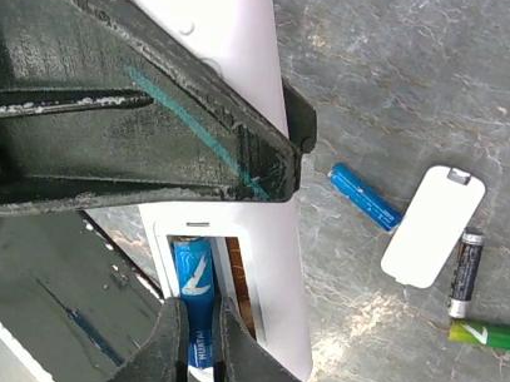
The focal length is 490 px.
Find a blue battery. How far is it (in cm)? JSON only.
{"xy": [342, 178], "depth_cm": 24.4}
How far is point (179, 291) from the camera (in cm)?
14.4
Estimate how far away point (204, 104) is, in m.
0.100
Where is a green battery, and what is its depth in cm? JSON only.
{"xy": [465, 331], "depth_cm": 23.8}
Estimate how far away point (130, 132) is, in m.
0.110
